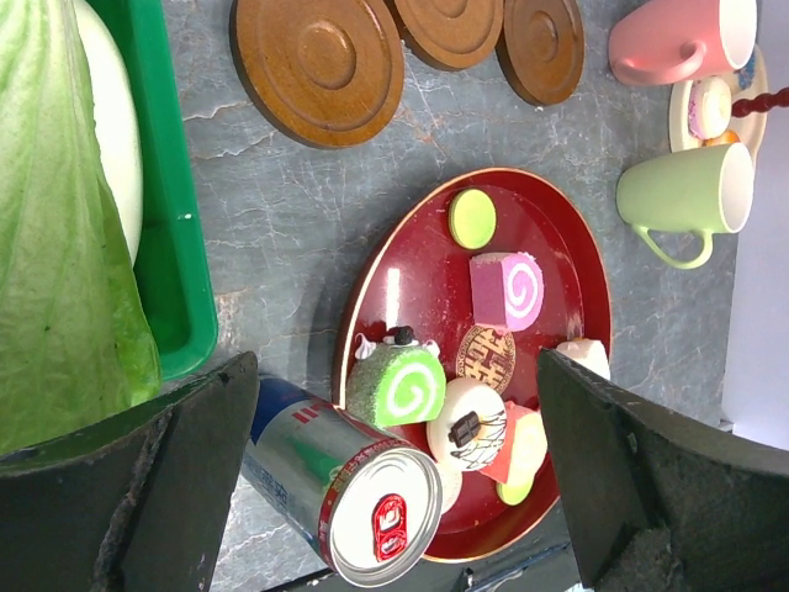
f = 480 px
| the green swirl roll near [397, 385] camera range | 0.295 meters |
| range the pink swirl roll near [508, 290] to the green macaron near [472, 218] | 0.059 meters |
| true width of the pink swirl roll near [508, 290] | 0.057 meters |
